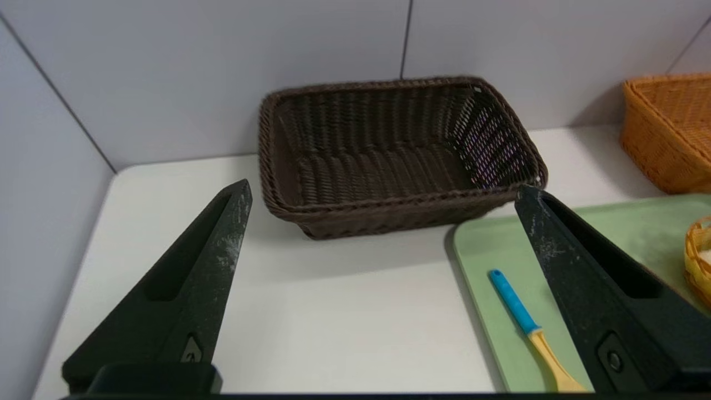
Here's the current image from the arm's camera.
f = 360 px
depth from camera for the dark brown basket
Use cm.
=> It's about 52.0 cm away.
Not the length, the width: how wide is the dark brown basket? Use cm.
=> 19.1 cm
Determine the distance from the green tray at (645, 225) to the dark brown basket at (398, 154). Use cm.
=> That's roughly 33.3 cm.
